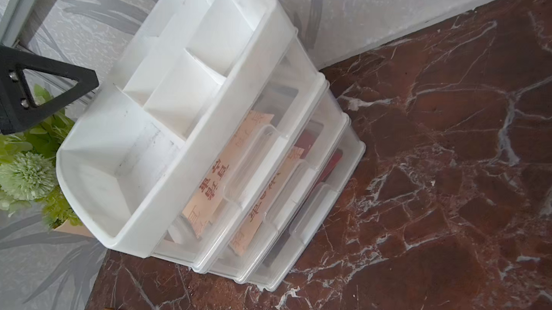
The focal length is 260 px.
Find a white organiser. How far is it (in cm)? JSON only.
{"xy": [214, 58], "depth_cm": 25.6}
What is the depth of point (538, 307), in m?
0.212
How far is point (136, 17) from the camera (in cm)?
51.8
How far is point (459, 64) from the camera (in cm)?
33.3
